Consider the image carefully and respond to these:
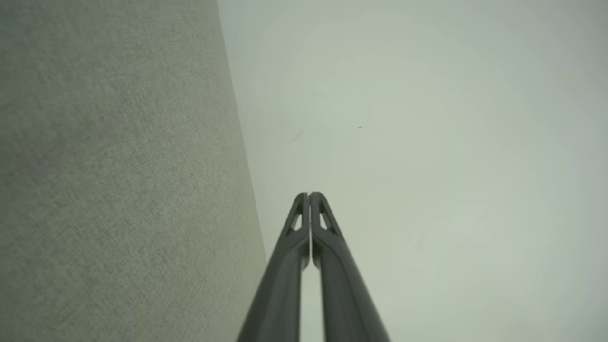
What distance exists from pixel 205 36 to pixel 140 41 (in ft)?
0.304

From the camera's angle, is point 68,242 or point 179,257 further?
point 179,257

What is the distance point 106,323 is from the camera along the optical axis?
0.121m

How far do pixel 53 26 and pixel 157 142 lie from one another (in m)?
0.078

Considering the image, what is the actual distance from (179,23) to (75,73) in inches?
4.00

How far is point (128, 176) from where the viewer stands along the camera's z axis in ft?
0.440

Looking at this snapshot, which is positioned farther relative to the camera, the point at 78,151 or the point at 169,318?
the point at 169,318

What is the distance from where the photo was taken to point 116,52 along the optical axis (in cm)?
12.5

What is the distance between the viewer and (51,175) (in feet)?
0.314

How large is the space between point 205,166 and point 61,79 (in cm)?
12.6

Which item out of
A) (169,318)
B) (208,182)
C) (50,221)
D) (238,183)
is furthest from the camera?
(238,183)

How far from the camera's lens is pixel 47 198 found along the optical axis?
9.4 cm

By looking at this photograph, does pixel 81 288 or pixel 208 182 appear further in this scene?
pixel 208 182

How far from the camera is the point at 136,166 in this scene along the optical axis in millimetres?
139

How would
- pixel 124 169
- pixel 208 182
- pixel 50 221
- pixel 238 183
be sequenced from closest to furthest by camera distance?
1. pixel 50 221
2. pixel 124 169
3. pixel 208 182
4. pixel 238 183

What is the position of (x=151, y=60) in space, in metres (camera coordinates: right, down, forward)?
(-0.098, -0.068, 0.150)

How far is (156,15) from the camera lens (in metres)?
0.155

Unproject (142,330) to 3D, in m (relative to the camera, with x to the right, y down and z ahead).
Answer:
(-0.102, 0.107, 0.145)

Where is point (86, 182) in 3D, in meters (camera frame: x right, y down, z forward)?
(-0.105, 0.009, 0.111)

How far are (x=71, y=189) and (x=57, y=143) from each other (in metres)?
0.022

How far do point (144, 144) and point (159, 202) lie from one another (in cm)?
4.1

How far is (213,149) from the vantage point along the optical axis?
0.764 ft

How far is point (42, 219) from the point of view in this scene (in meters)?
0.093
